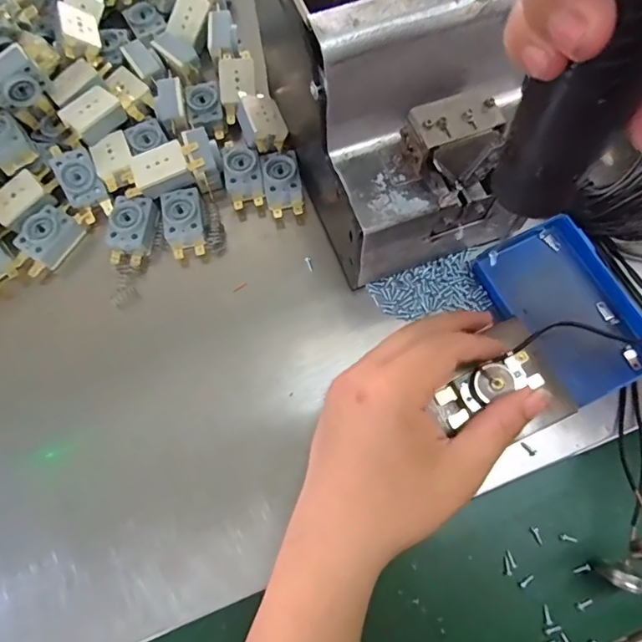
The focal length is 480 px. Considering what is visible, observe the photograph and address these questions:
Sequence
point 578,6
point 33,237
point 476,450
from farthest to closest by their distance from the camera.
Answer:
point 33,237 → point 476,450 → point 578,6

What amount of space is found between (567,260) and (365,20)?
0.207 metres

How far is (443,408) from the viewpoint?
0.273 m

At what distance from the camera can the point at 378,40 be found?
0.702 ft

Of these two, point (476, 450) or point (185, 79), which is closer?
point (476, 450)

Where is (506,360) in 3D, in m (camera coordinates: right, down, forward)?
(0.103, 0.022, 0.266)

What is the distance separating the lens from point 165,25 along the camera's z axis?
38.7 cm

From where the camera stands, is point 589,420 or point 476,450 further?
point 589,420

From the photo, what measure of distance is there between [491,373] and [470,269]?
9.1cm

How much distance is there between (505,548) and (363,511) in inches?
5.05

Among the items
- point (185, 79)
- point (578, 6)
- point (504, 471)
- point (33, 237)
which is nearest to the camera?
point (578, 6)

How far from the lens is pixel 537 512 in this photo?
0.976ft

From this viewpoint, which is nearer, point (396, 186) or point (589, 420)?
point (396, 186)

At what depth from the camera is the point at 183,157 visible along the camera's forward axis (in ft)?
1.086

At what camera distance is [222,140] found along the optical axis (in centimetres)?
36.3

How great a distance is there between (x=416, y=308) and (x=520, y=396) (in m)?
0.098

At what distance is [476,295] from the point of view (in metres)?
0.319

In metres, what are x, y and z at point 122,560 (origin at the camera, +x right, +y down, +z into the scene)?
(-0.114, 0.137, 0.273)

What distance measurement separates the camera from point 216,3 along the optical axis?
387mm

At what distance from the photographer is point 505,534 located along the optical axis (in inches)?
11.55

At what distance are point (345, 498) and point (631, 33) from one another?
0.640 feet

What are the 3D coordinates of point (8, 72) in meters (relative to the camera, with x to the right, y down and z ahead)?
(-0.210, -0.167, 0.320)
